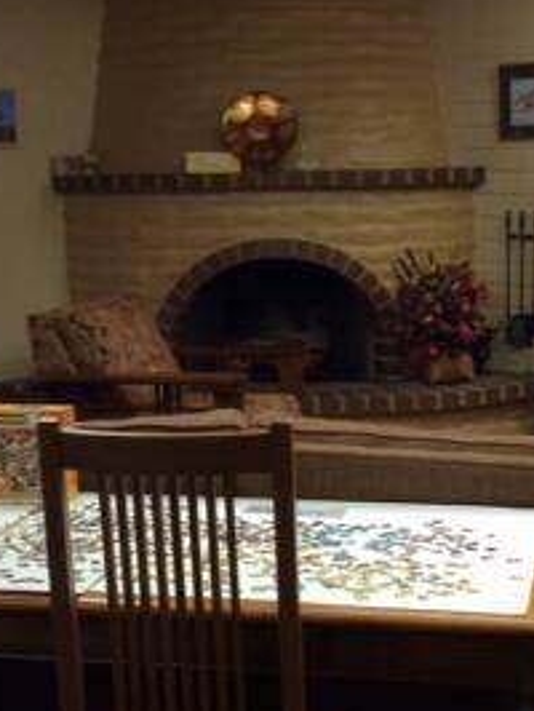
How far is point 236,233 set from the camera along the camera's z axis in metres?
6.76

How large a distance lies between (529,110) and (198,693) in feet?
16.2

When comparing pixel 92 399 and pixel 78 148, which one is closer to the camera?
pixel 92 399

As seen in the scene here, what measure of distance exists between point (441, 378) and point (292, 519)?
4414 mm

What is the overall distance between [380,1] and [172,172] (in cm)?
133

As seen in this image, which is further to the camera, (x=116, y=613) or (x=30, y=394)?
(x=30, y=394)

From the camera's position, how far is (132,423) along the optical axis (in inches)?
116

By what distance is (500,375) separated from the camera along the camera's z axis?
265 inches

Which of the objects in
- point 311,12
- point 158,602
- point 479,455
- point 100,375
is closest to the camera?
point 158,602

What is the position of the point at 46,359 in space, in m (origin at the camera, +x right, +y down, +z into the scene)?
(-0.93, 0.02, 5.83)

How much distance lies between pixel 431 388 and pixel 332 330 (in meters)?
0.86

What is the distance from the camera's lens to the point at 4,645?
2.47 meters

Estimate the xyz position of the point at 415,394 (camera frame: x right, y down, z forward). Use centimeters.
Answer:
(68, 17, 632)

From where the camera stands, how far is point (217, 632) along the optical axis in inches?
87.4

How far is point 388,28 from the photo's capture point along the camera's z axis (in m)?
6.80

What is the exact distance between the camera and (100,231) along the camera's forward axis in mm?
6958

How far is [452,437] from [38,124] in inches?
171

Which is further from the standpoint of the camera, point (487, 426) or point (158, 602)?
point (487, 426)

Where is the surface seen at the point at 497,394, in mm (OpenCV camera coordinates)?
(1076, 179, 6462)

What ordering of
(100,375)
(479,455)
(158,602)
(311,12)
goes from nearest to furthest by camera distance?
(158,602) < (479,455) < (100,375) < (311,12)

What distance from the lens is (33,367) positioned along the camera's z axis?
20.6ft

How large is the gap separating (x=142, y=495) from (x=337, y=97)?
480cm

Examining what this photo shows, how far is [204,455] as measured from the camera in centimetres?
213
